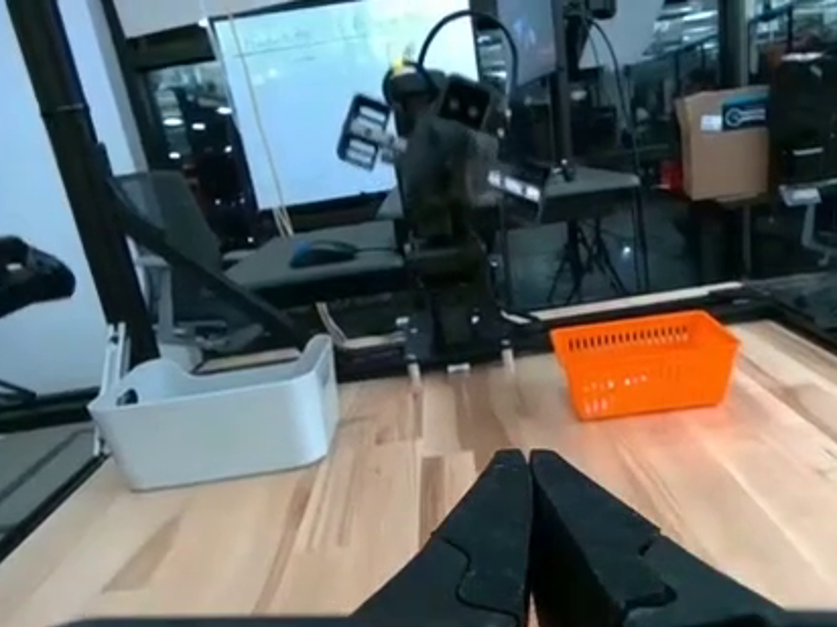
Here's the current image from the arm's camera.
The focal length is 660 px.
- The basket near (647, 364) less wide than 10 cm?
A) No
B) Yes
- A
